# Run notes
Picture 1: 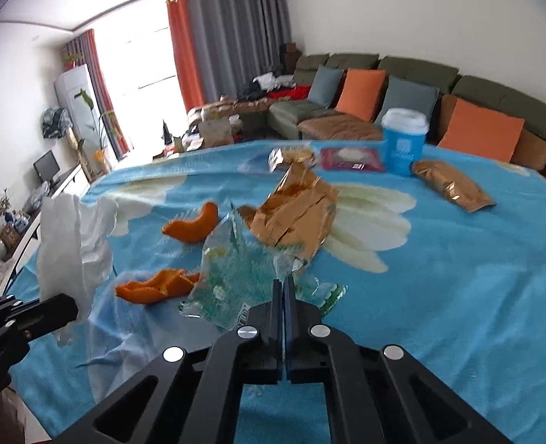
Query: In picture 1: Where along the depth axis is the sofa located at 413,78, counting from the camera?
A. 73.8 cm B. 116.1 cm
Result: B
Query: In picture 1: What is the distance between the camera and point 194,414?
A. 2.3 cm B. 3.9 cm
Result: B
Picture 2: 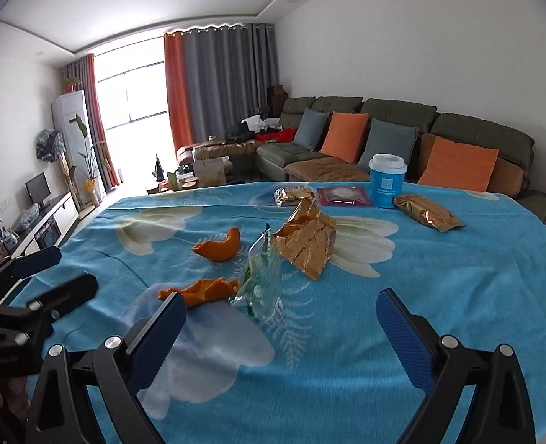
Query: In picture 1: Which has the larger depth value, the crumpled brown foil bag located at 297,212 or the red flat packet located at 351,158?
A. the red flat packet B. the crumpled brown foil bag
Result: A
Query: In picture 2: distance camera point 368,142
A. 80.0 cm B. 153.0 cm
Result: B
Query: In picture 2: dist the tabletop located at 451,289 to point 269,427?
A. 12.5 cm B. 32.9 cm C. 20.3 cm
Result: C
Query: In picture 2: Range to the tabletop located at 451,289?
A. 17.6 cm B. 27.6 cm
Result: A
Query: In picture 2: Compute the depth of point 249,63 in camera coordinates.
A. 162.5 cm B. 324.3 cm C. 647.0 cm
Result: B
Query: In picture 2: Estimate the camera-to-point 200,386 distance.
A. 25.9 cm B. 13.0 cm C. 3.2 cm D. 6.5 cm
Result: B
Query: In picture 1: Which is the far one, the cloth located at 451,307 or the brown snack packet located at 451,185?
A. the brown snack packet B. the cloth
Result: A
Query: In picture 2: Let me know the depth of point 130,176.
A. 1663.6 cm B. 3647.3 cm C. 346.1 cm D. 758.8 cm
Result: C
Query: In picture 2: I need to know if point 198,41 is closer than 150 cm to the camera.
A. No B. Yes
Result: A
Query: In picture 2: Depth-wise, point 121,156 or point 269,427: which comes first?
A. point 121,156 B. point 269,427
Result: B
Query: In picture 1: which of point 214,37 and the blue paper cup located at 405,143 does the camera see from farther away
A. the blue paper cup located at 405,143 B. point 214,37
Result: B
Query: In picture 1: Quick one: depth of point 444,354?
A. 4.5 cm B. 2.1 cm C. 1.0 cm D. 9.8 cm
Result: D
